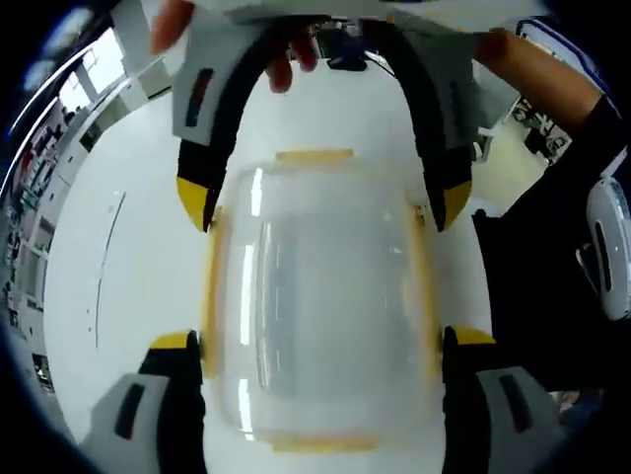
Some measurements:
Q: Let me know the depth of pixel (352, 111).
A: 29.9 centimeters
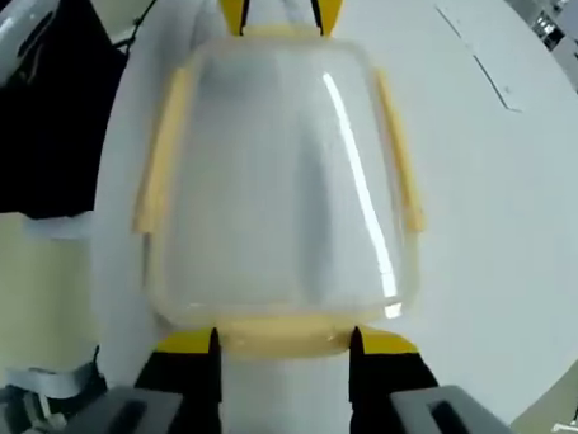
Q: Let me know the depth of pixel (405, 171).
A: 14.5 centimeters
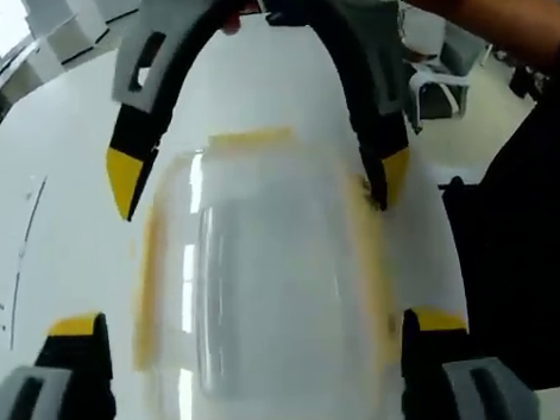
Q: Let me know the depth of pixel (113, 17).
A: 272.3 centimeters
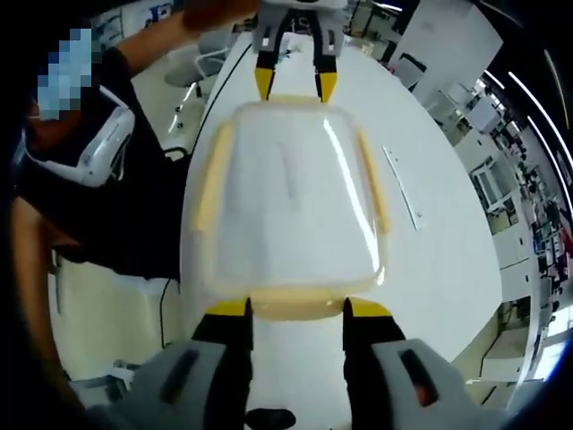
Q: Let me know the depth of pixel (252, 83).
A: 58.8 centimeters
